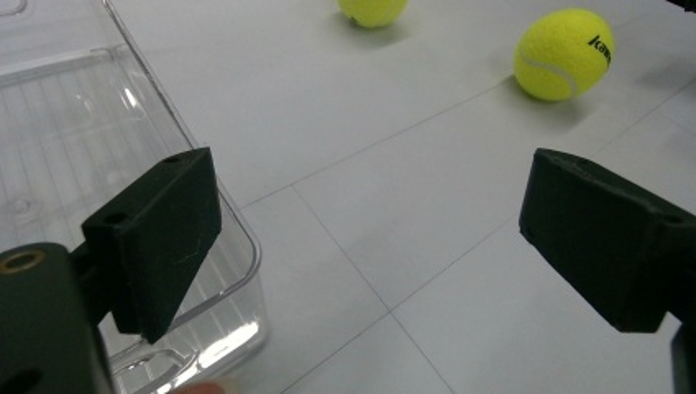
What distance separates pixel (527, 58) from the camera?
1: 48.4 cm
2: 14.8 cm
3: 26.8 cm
3
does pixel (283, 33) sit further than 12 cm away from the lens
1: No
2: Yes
2
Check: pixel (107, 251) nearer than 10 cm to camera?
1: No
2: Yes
2
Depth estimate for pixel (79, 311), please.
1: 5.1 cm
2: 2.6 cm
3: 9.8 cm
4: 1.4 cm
1
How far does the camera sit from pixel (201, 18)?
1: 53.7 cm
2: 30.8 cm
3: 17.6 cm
2
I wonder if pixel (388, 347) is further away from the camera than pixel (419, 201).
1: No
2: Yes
1
